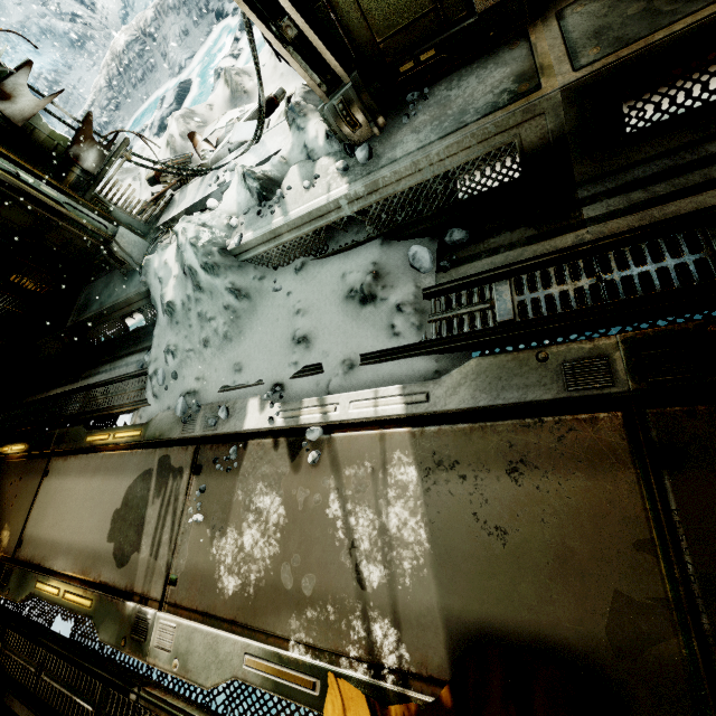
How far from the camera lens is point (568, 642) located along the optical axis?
1.67m

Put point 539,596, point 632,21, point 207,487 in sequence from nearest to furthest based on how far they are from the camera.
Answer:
point 539,596, point 632,21, point 207,487

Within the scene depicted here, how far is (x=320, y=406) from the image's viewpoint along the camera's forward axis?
2922 mm

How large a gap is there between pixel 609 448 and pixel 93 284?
7.22 metres

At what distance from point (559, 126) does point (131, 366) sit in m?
5.58

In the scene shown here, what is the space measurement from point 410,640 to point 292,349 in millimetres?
2301

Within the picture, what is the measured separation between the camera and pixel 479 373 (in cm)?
232

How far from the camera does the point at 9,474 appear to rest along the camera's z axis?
6082mm

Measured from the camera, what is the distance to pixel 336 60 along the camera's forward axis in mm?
2822

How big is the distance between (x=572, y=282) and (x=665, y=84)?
1.25 meters

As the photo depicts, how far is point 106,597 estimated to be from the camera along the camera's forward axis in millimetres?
3482

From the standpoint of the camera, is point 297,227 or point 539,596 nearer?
point 539,596

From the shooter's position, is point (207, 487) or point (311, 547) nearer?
point (311, 547)

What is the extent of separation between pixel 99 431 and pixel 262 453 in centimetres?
315

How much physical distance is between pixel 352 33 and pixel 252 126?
7.79ft

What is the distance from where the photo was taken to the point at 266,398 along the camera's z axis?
10.7 ft

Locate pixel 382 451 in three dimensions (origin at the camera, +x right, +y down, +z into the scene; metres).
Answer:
(0.17, 0.66, 2.53)

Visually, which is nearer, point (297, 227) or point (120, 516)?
point (297, 227)

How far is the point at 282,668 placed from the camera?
2.30m

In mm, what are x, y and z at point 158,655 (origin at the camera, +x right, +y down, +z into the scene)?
(-1609, 2393, 2885)

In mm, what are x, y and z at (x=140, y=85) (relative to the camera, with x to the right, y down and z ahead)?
(-8994, -11259, 14797)

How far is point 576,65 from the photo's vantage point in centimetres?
229

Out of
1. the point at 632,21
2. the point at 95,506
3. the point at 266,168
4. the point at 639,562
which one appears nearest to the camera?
the point at 639,562
